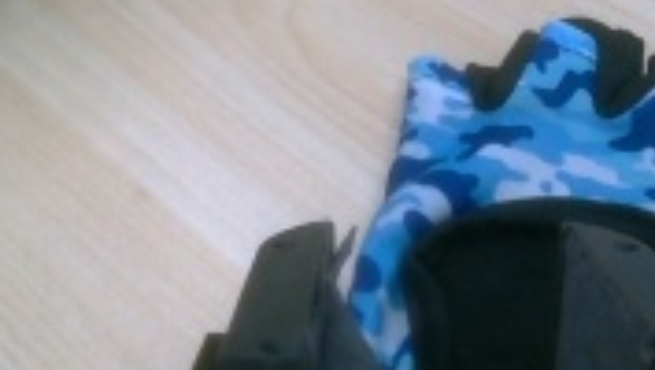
[request] How far does the surface at (x=630, y=12) lie from the point of view of this shot? Round it. Use a full sentence.
[reply] The picture puts the surface at (x=630, y=12) at a depth of 0.20 m.
[request] Pick the nearer of the surface at (x=290, y=9) and the surface at (x=597, y=186). Use a full sentence.
[reply] Of the surface at (x=290, y=9) and the surface at (x=597, y=186), the camera is closer to the surface at (x=597, y=186).
[request] What's the range from the camera to the surface at (x=320, y=135)? Round it. Use a full sentence.
[reply] From where the picture was taken, the surface at (x=320, y=135) is about 0.18 m away.
[request] Give me the range from the camera to the surface at (x=553, y=231). Round it. Use a full sentence.
[reply] Measured from the camera, the surface at (x=553, y=231) is 0.15 m away.
[request] How far is the surface at (x=9, y=264) to the surface at (x=290, y=9)? Round it. Use a full sentence.
[reply] From the surface at (x=9, y=264) to the surface at (x=290, y=9) it is 0.09 m.
[request] Determine whether the surface at (x=9, y=264) is positioned farther from the camera than the surface at (x=9, y=68). Write 1 for yes and 0 for no.
[reply] 0
[request] Estimate the true distance between the surface at (x=630, y=12) and the surface at (x=597, y=186). Round it. Use a full sentence.
[reply] The estimated distance from the surface at (x=597, y=186) to the surface at (x=630, y=12) is 0.06 m.
